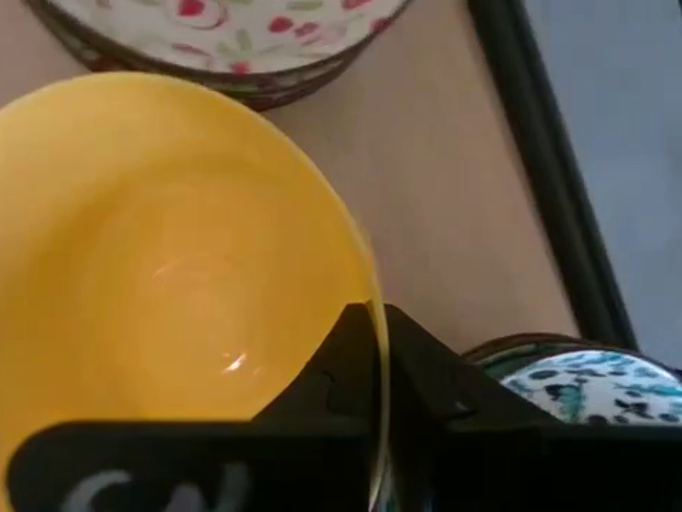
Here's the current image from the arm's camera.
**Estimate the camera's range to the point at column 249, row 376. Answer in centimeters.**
Approx. 15.4 centimeters

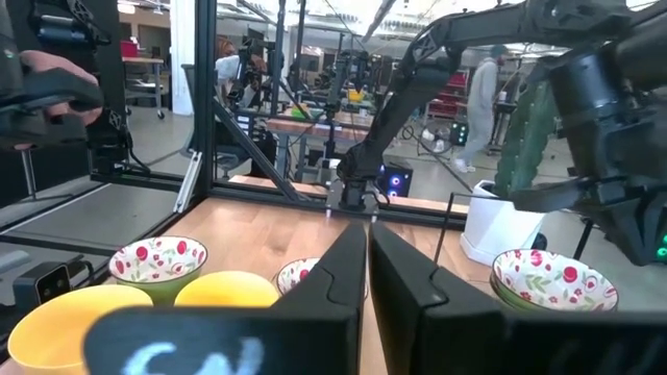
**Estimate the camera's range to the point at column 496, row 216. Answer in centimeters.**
Approx. 62.1 centimeters

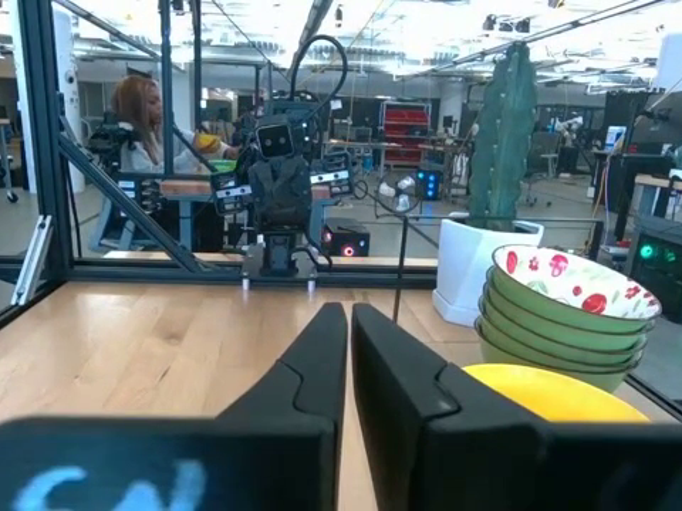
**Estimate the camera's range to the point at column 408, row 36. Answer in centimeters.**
Approx. 454.8 centimeters

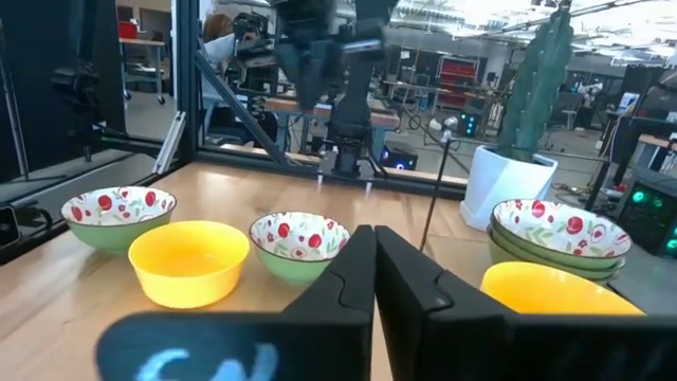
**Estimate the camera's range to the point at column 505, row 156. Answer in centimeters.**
Approx. 60.6 centimeters

